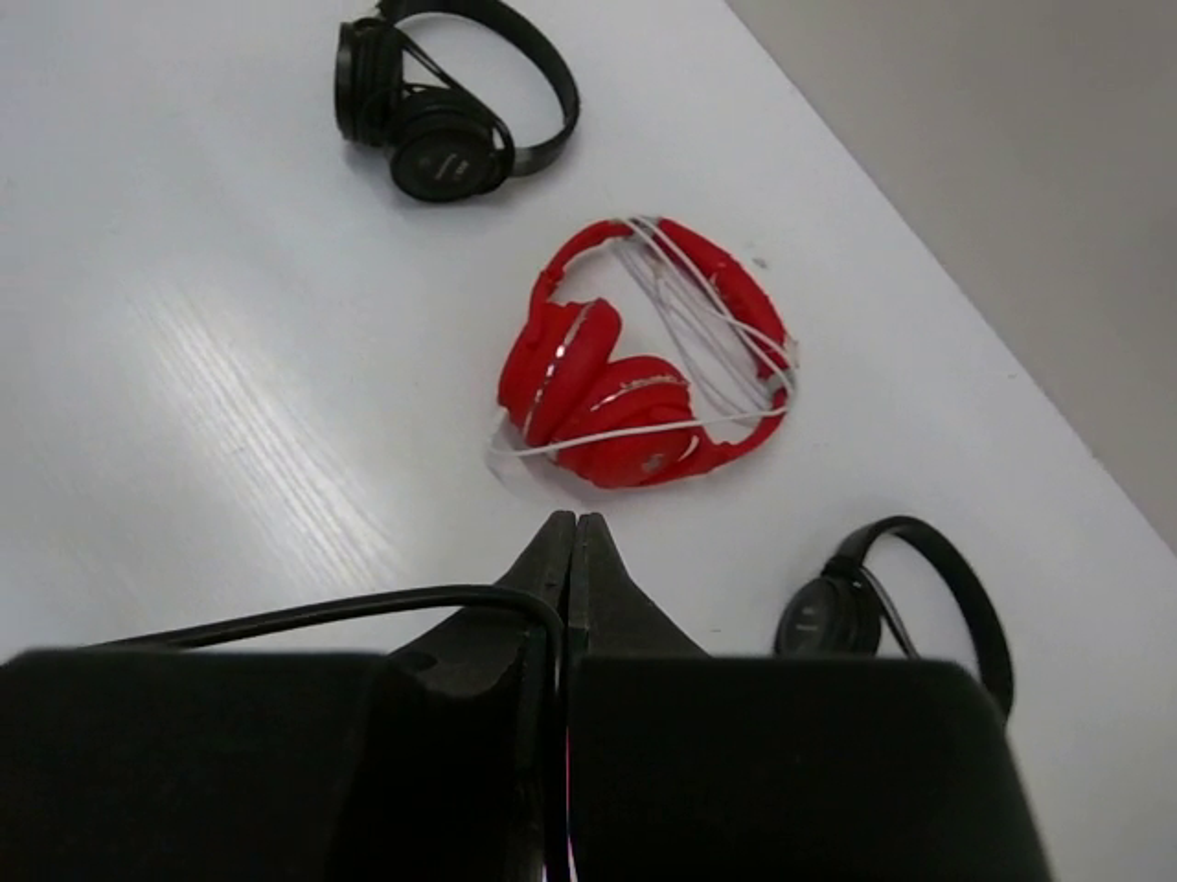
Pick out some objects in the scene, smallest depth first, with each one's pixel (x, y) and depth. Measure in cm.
1. red headphones: [559, 383]; 38.4 cm
2. black headphones: [843, 610]; 41.0 cm
3. black headphones: [445, 144]; 42.3 cm

